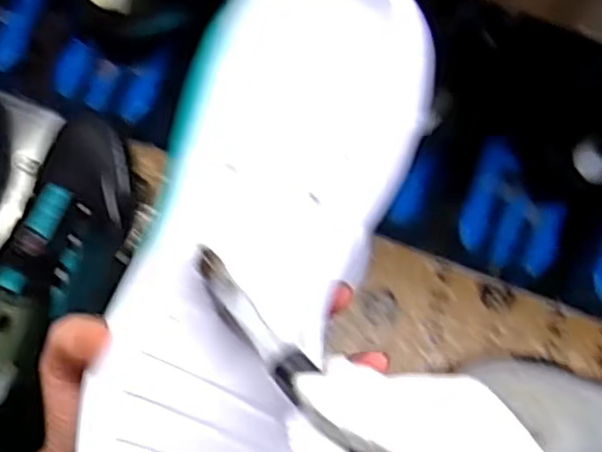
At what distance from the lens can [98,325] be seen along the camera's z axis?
0.919ft

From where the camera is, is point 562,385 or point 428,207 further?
point 428,207

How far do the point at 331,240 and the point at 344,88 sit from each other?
60 millimetres

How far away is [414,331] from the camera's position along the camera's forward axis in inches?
25.26

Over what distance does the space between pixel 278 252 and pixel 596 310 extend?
522mm

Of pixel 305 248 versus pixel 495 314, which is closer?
pixel 305 248

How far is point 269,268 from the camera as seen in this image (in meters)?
0.290

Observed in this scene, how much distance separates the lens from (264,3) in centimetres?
26.9

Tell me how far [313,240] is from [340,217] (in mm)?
15

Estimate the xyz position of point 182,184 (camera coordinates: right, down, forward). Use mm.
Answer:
(-48, -16, 277)

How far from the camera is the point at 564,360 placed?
2.130 ft

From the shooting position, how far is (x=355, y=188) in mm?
287

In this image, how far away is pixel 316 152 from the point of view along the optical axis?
28.5cm

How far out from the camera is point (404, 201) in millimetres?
694

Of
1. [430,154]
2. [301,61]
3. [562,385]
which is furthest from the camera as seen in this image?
[430,154]

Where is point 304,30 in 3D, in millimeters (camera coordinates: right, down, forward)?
(0, -73, 274)

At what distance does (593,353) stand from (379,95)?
471 mm

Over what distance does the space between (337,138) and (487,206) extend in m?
0.457

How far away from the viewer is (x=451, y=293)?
25.69 inches

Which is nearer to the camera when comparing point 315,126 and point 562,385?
point 315,126

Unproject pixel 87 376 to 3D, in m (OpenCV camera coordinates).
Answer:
(-0.090, 0.064, 0.285)

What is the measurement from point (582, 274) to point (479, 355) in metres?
0.163

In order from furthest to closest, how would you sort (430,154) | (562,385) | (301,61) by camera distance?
(430,154)
(562,385)
(301,61)
